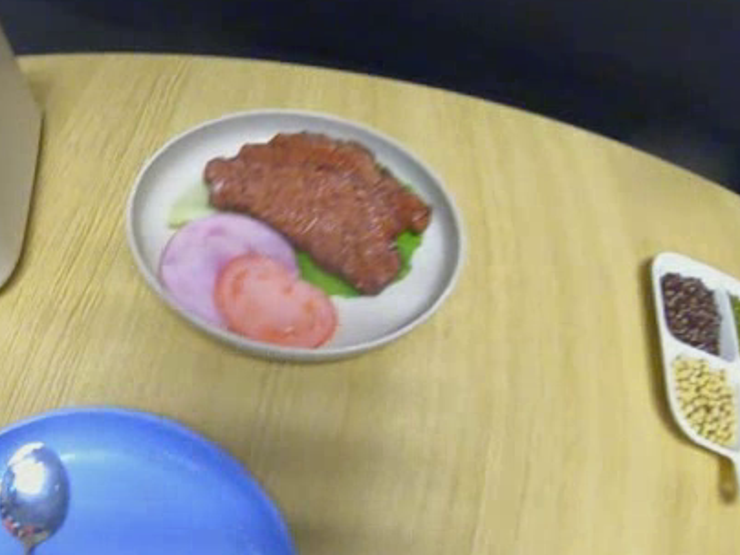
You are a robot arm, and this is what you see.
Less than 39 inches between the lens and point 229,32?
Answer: yes
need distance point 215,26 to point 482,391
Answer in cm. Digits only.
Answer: 51.2
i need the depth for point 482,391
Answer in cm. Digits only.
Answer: 34.6
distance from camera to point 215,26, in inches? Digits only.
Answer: 23.8
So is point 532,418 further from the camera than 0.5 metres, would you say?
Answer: no
